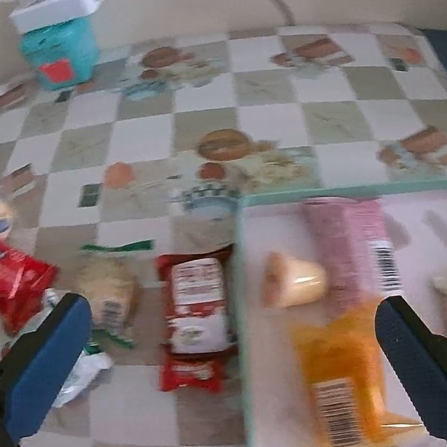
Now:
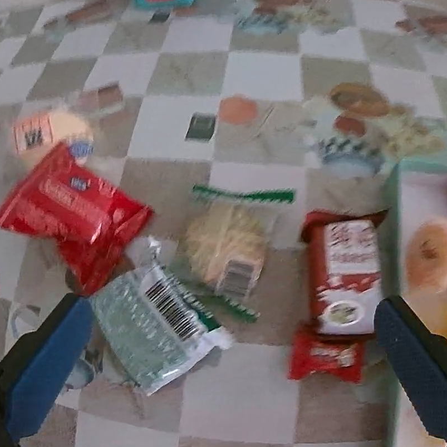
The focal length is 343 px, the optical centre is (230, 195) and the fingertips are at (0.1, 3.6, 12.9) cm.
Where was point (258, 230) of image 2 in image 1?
[124, 275]
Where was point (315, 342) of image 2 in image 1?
[175, 361]
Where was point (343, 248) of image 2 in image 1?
[189, 283]
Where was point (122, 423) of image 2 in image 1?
[48, 432]
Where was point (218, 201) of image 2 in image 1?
[95, 256]
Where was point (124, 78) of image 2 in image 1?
[35, 158]
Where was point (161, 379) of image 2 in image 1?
[65, 395]
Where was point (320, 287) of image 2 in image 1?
[170, 316]
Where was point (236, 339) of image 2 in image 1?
[116, 362]
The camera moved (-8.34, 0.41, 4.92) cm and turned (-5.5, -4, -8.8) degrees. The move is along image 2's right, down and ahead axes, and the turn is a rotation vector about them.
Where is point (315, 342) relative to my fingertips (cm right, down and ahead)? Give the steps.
In image 1: (175, 361)
Lens distortion: too large to triangulate
Depth by eye ≈ 17.1 cm
Right of the camera ≈ 4.6 cm
Down from the camera ≈ 8.0 cm
Offset = (right, down, depth) - fingertips = (4.6, 8.0, 17.1) - (0.1, 3.6, 12.9) = (4.5, 4.4, 4.2) cm
Would the fingertips close on that exact spot? no
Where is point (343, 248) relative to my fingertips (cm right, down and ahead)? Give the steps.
In image 1: (189, 283)
Lens distortion: small
Without the rotation = (189, 283) rotated by (5.5, 4, 8.8) degrees = (203, 243)
Shift in x = 203 - 343 = -140 px
Pixels from centre = 203 - 230 = -27 px
Depth = (focal length × move right - pixels from centre × move ahead) / shift = (343 × (-8.34) - (-27) × 4.92) / (-140) = (-2860.62 - (-132.84)) / (-140) = -2727.78 / (-140) = 19.5 cm
Right of the camera ≈ 6.7 cm
Down from the camera ≈ 3.1 cm
Offset = (right, down, depth) - fingertips = (6.7, 3.1, 19.5) - (0.1, 3.6, 12.9) = (6.6, -0.5, 6.6) cm
Would the fingertips close on that exact spot? no
